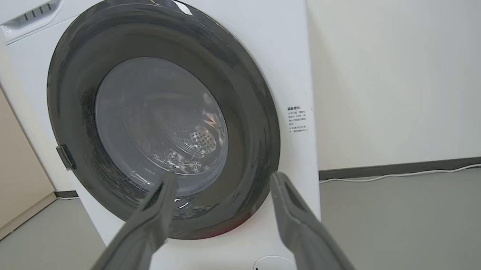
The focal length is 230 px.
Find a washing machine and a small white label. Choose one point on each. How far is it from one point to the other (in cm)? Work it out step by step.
Washing machine: at (160, 52), depth ~ 39.6 cm
Small white label: at (297, 113), depth ~ 40.5 cm
Offset across the image ~ 25.9 cm
Depth offset = 40.5 - 39.6 = 0.9 cm
Straight-line distance = sqrt(offset across the image**2 + depth offset**2) = sqrt(25.9**2 + 0.9**2) = 25.9 cm
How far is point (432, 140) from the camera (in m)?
0.784
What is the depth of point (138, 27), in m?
0.381
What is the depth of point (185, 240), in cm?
58.1
